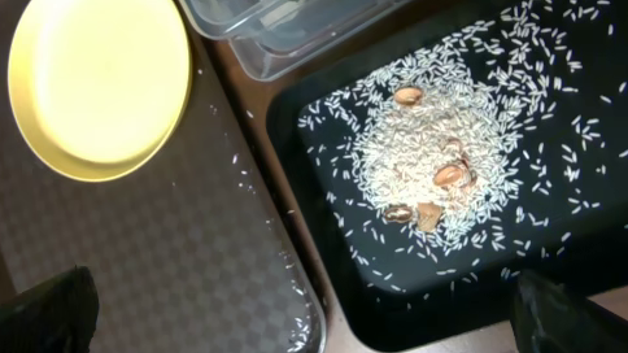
From the tips of the fingers, how far forward along the approach axis is the brown tray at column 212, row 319? Say it as you would aloud.

eighteen centimetres

How do I reposition the tool tip sideways and up or down so it's aimed at the brown tray? Say it as you would aloud.

left by seven centimetres, down by twenty centimetres

